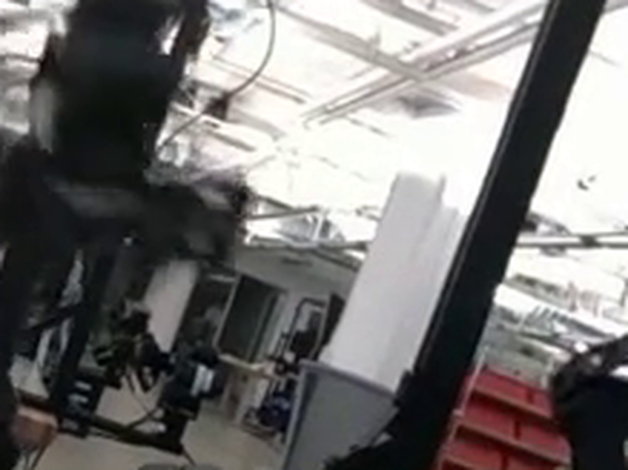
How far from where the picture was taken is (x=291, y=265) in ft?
15.88

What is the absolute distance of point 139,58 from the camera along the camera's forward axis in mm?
523

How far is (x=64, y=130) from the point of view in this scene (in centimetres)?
52.5

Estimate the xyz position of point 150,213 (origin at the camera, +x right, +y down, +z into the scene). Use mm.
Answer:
(-91, -12, 515)

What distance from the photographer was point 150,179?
21.55 inches

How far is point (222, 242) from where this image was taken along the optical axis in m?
0.56

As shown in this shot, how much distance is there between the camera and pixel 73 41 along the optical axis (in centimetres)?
55.1

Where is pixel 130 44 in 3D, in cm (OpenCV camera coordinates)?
(-10.6, -10.9, 53.7)

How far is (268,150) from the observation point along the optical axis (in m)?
4.92

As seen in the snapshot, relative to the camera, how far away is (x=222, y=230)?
555 millimetres

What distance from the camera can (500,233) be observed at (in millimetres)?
830
